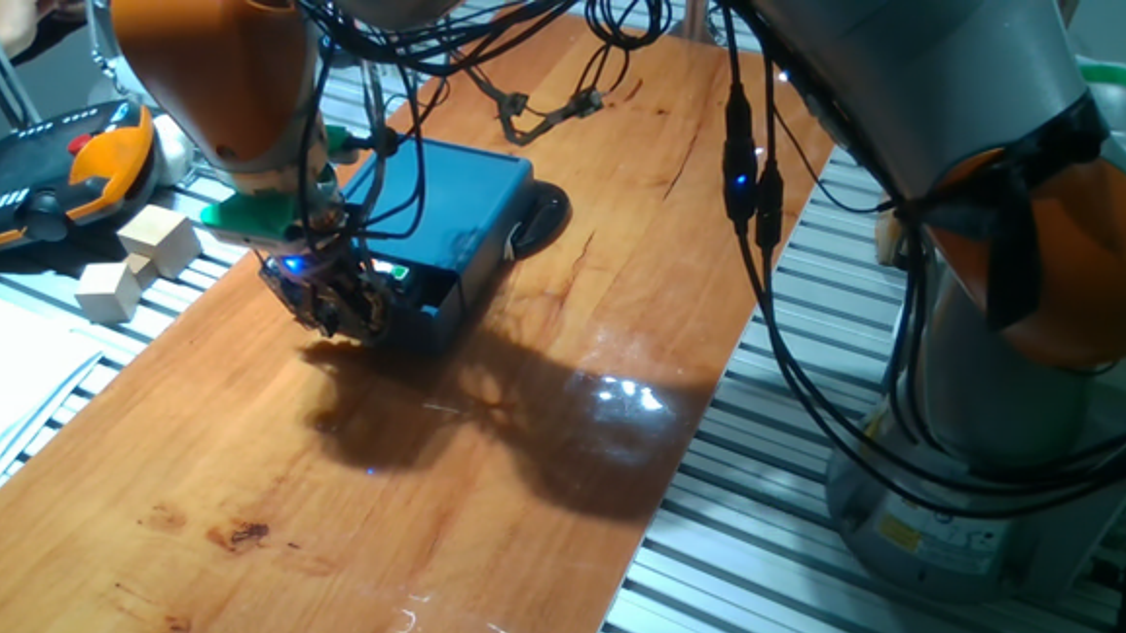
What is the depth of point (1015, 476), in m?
0.660
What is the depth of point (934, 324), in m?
0.689
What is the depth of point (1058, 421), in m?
0.650
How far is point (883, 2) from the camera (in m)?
0.469
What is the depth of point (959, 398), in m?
0.668
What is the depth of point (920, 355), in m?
0.693
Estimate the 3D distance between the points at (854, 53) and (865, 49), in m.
0.006
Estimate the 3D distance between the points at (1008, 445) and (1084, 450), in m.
0.061
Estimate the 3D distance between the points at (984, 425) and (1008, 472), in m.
0.039
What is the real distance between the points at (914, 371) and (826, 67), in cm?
28.5
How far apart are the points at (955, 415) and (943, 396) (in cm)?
1.7
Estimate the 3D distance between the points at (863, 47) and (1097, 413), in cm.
35.7
